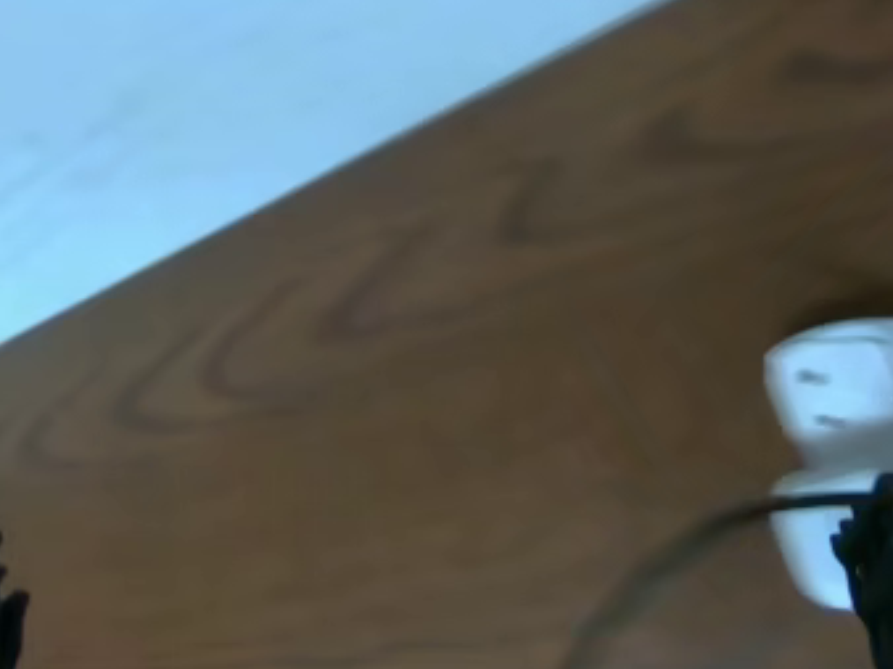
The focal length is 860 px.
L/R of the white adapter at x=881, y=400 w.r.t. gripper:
right
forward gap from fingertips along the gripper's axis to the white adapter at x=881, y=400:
22 centimeters
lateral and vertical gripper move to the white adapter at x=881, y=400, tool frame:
19 centimeters right, then 12 centimeters down
